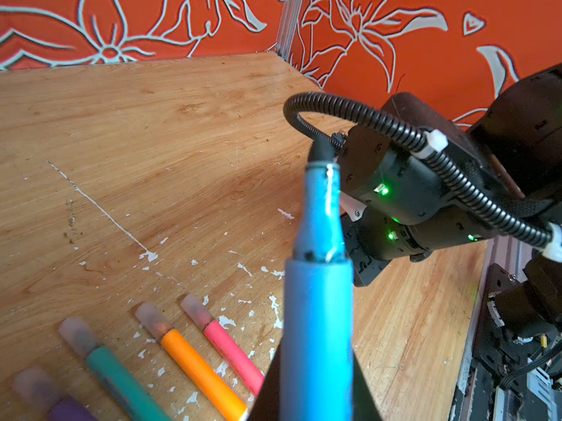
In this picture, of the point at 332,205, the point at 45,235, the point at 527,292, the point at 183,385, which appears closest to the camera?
the point at 332,205

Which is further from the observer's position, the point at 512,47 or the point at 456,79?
the point at 456,79

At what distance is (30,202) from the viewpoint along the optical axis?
0.969 feet

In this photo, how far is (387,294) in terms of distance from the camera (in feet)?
1.074

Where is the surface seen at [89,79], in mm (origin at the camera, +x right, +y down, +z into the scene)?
(-308, -201, 437)

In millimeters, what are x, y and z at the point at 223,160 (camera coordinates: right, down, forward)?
(-89, -75, 404)

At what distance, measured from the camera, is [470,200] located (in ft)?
0.383

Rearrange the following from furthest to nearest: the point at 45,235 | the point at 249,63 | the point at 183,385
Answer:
the point at 249,63 → the point at 45,235 → the point at 183,385

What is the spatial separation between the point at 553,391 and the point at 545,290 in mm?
150

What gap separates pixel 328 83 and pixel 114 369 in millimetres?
748

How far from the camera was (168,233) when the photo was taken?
31.0 cm

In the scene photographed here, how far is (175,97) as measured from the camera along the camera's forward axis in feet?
1.534

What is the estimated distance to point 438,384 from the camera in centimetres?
27.1

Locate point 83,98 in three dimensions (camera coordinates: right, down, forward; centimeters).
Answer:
(-29.6, -16.0, 40.7)

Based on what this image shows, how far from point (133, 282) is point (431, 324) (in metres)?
0.362

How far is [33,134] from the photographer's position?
34.8 cm

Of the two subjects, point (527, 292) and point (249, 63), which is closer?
point (527, 292)

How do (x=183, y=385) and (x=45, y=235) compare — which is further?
(x=45, y=235)

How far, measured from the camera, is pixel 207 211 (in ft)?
1.115

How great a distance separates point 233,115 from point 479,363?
21.03 inches

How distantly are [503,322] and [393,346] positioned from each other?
7.61 inches

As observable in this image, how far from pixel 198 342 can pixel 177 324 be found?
26 millimetres

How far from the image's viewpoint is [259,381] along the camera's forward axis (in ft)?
0.759
